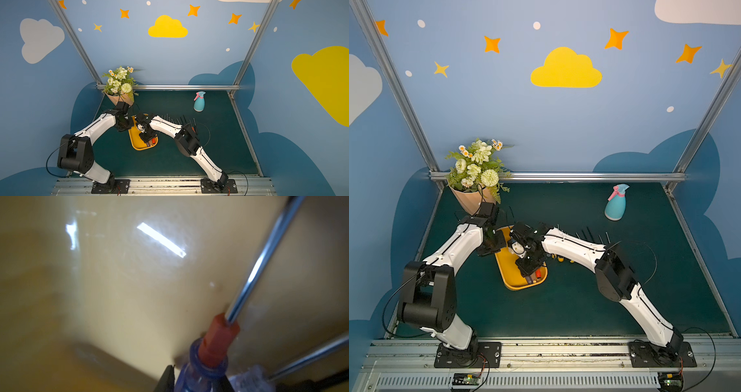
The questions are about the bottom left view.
Up or down in image to aim the jaws at the storage box @ 120,287: Up
gripper advance to level with the storage box @ 120,287: 1.2 centimeters
